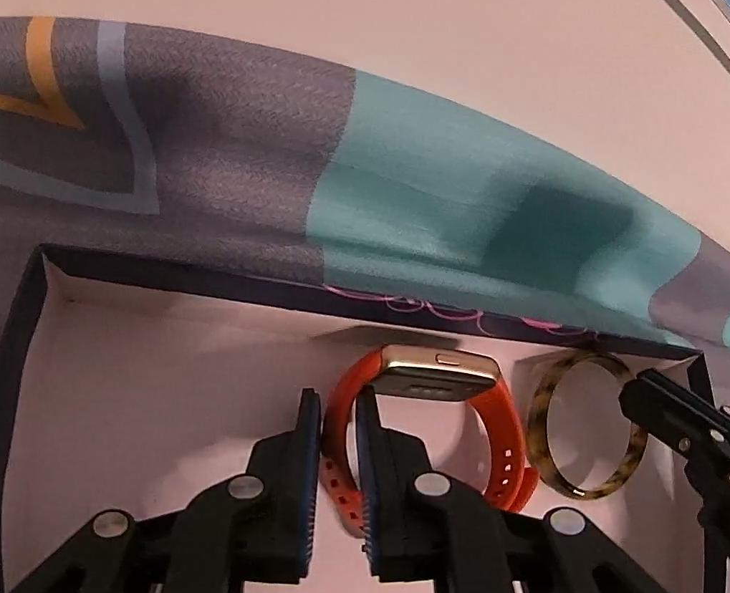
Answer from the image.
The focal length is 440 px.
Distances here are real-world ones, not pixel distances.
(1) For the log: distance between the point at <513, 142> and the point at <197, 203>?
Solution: Approximately 13.5 cm.
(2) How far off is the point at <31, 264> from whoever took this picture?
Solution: Roughly 8.6 cm.
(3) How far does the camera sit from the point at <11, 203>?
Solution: The depth is 12.4 cm.
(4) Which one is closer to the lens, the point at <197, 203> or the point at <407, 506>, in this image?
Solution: It looks like the point at <407, 506> is nearer.
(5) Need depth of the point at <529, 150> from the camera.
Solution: Around 17.7 cm.
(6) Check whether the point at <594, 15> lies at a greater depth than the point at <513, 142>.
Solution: No.
